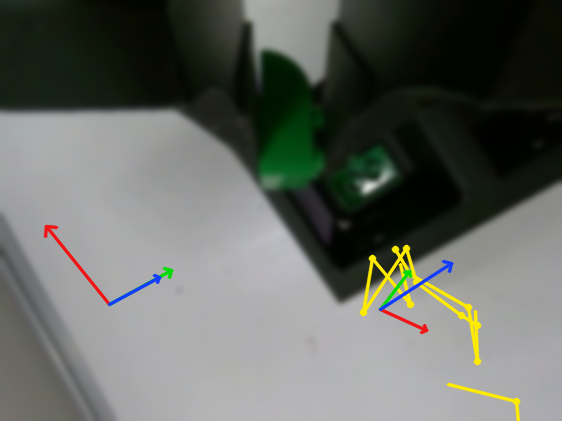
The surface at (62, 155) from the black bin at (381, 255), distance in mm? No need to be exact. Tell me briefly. Estimated: 347 mm.
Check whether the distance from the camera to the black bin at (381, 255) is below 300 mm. yes
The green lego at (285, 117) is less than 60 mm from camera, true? no
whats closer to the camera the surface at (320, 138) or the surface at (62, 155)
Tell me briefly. the surface at (320, 138)
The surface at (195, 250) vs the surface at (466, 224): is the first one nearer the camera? no
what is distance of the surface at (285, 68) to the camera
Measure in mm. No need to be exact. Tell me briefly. About 124 mm from the camera.
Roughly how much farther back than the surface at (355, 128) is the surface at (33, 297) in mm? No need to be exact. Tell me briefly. Around 324 mm deeper.
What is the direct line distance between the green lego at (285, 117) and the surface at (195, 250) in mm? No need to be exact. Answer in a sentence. It comes to 254 mm.
